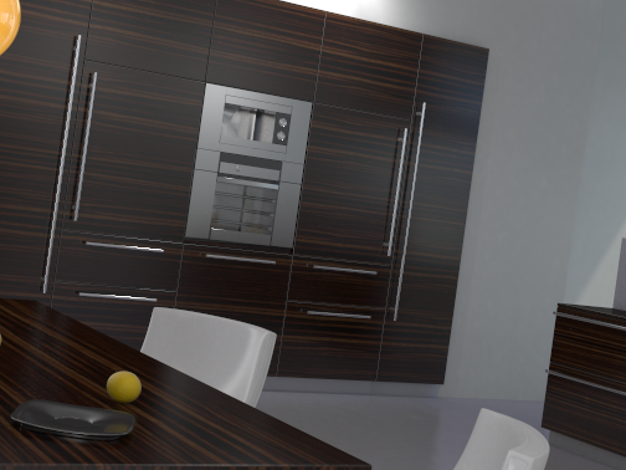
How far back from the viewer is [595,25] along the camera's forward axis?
8517 millimetres

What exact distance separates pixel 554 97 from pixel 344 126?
193cm

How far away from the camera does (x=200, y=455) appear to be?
204cm

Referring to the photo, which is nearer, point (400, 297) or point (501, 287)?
point (400, 297)

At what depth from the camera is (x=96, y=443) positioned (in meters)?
2.00

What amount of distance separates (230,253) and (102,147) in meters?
1.10

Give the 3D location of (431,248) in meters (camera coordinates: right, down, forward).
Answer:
(0.82, 0.09, 7.80)

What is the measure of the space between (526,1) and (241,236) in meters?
2.87

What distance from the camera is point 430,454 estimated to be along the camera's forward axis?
6.09 metres

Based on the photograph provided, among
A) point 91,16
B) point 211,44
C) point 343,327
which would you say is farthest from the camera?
point 343,327

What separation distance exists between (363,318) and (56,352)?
478 cm

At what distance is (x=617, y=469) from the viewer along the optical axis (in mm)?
6487

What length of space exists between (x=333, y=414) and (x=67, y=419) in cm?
474

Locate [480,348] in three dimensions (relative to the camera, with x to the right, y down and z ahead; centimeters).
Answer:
(120, 82, 822)

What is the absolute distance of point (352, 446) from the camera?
235 inches

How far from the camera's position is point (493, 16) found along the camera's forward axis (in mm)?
7974

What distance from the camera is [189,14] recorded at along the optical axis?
6.61 m

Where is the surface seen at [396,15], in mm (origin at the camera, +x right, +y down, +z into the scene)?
(568, -1493, 7520)

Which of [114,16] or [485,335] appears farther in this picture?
[485,335]

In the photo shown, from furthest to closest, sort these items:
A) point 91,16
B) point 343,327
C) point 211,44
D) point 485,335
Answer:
point 485,335 → point 343,327 → point 211,44 → point 91,16

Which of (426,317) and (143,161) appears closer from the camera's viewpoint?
(143,161)

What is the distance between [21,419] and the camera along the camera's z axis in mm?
2016

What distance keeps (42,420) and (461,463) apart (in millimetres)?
1265
